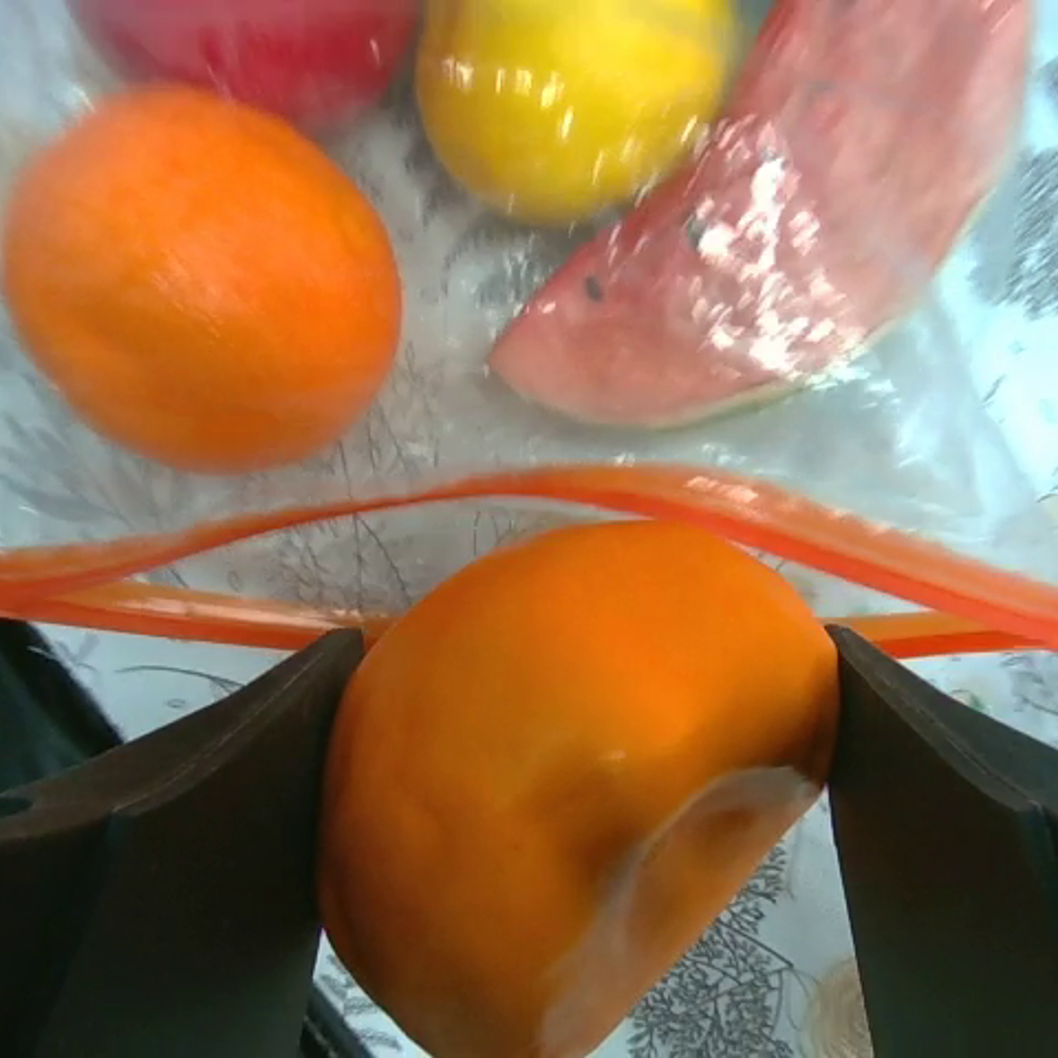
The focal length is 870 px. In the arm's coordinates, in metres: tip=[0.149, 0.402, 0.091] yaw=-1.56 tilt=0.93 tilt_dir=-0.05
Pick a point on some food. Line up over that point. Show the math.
Food: pixel (578, 743)
Going straight down, the gripper lands at: (592, 649)
Error right in the image ≈ -0.005 m
Error up in the image ≈ -0.007 m
Image right, in the arm's axes = (cos(yaw), sin(yaw)) = (cos(-1.56), sin(-1.56)) = (0.011, -1.000)
Image up, in the arm's axes = (-sin(yaw), cos(yaw)) = (1.000, 0.011)
Move = error right × image right + error up × image up = -0.005 × (0.011, -1.000) + (-0.007) × (1.000, 0.011) = (-0.007, 0.005) m
Target = tip + move = (0.149, 0.402) + (-0.007, 0.005) = (0.142, 0.407) m
Length of the move = √((-0.007)² + 0.005²) = 0.009 m
Lined up to begin with (within 0.02 m)? 0.009 < 0.02, so yes
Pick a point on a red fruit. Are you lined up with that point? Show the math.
Red fruit: pixel (307, 60)
Going straight down, the gripper lands at: (592, 649)
Error right in the image ≈ -0.057 m
Error up in the image ≈ 0.119 m
Image right, in the arm's axes = (cos(yaw), sin(yaw)) = (cos(-1.56), sin(-1.56)) = (0.011, -1.000)
Image up, in the arm's axes = (-sin(yaw), cos(yaw)) = (1.000, 0.011)
Move = error right × image right + error up × image up = -0.057 × (0.011, -1.000) + 0.119 × (1.000, 0.011) = (0.118, 0.058) m
Target = tip + move = (0.149, 0.402) + (0.118, 0.058) = (0.267, 0.460) m
Length of the move = √(0.118² + 0.058²) = 0.131 m
Lined up (within 0.02 m)? 0.131 ≥ 0.02, so no
